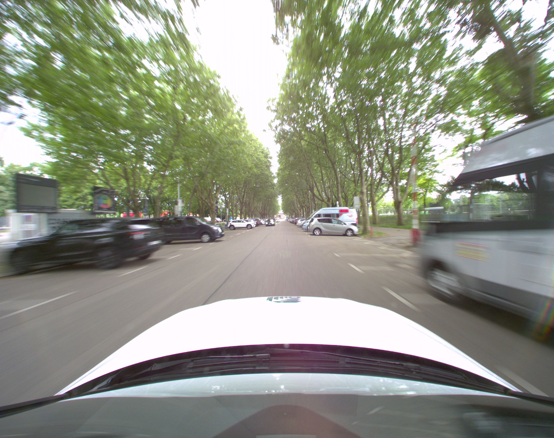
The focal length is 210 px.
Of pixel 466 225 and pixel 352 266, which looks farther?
pixel 352 266

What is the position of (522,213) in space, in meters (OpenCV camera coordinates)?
(3.07, -0.05, 2.63)

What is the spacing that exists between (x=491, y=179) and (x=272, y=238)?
44.2 feet

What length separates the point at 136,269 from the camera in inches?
267

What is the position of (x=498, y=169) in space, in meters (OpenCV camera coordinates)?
(3.05, -0.67, 2.90)

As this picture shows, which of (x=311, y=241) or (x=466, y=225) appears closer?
(x=466, y=225)

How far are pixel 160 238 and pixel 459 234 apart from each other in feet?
30.3

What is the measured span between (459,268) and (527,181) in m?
1.51

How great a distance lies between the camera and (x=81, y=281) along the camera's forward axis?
18.7 feet

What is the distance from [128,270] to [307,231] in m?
17.7

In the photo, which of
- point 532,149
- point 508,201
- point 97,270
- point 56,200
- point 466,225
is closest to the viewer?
point 532,149

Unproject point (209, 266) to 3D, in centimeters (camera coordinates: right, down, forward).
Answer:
(-235, 160, 687)

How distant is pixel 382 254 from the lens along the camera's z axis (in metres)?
8.91

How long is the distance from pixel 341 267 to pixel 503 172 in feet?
14.1

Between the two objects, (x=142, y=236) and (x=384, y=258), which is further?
(x=384, y=258)

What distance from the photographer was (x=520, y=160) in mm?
2664

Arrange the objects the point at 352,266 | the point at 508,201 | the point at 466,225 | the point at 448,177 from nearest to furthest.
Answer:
the point at 508,201, the point at 466,225, the point at 448,177, the point at 352,266

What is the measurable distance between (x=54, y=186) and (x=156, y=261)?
17.4 meters

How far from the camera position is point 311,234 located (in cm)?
1846

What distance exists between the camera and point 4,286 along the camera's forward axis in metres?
5.61

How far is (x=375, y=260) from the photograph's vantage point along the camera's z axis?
772 centimetres

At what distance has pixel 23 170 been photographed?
41358mm

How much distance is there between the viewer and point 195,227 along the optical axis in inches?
568
